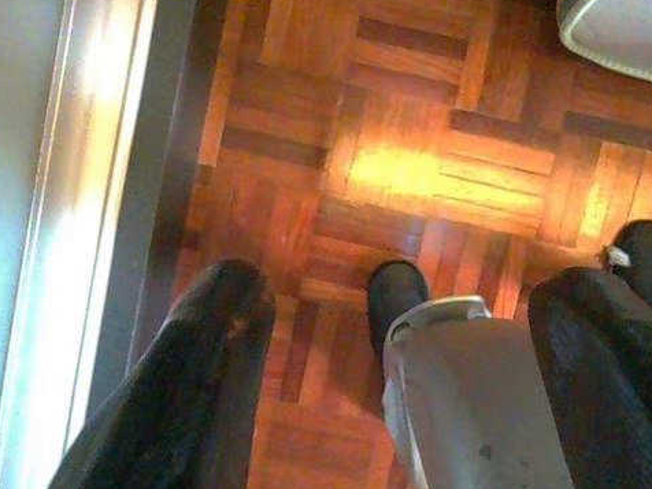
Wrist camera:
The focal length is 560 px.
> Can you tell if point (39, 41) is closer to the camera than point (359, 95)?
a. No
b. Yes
b.
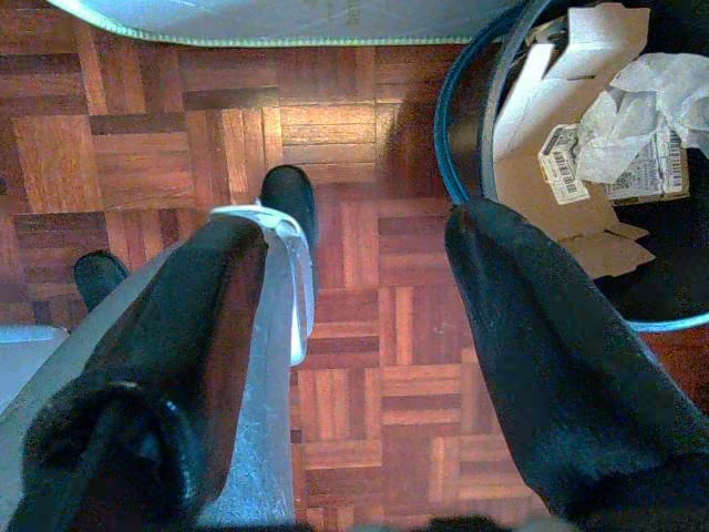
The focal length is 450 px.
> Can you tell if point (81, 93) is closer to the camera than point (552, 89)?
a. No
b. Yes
a.
